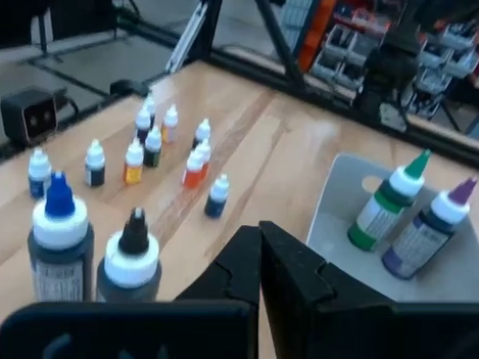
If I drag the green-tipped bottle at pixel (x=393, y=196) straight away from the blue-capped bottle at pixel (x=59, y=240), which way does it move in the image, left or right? right
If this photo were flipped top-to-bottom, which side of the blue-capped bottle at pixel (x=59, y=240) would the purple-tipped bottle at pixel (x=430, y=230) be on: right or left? right
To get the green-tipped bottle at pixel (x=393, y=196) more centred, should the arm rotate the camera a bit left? no
